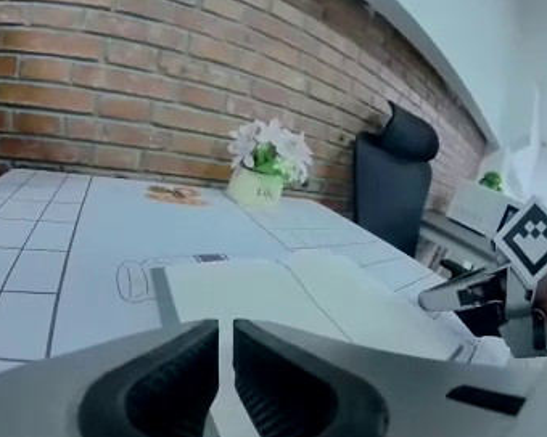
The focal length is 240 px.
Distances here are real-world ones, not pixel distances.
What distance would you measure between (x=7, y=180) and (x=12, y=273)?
0.29m

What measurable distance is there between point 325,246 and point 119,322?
0.35 m

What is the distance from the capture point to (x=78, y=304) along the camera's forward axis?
151mm

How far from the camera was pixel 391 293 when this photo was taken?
33.4cm

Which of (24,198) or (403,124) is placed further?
(403,124)

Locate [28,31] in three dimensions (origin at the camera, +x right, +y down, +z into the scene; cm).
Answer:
(-48.0, -38.5, 24.8)

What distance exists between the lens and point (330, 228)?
0.55 m

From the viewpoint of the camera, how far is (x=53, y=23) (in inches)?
10.78

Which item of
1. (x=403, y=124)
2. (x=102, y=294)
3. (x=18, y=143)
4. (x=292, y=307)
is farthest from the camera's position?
(x=403, y=124)

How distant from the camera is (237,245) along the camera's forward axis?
0.35 m

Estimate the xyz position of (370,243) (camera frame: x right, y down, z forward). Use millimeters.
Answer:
(216, 56, 534)

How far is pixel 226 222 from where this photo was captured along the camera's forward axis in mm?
411

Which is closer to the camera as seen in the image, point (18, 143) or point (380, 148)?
point (18, 143)

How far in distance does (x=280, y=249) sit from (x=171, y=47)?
498 mm

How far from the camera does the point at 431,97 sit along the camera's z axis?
42.02 inches

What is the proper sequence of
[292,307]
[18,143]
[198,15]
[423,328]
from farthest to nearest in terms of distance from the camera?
[198,15]
[18,143]
[423,328]
[292,307]

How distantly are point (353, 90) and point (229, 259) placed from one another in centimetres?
75.7

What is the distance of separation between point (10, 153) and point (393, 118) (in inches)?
42.82

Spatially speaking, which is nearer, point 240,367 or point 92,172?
point 240,367

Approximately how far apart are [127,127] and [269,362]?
0.56 meters

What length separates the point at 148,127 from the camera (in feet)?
1.59

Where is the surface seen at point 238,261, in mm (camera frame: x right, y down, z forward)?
(-43, 55, 305)

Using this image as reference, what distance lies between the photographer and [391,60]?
0.82 metres
